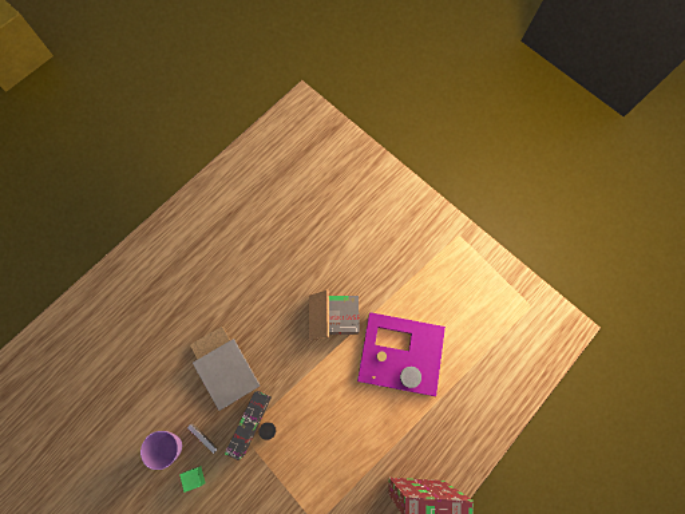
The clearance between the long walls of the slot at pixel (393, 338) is 4.2 centimetres.
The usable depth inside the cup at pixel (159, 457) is 7.2 centimetres.
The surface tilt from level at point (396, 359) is 0 deg.
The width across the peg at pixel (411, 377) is 4.6 centimetres.
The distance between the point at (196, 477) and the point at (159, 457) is 9.7 centimetres.
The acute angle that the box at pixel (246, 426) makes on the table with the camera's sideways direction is 66 deg.
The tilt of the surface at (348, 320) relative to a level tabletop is 0 deg.
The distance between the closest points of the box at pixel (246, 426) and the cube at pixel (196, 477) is 7.0 centimetres.
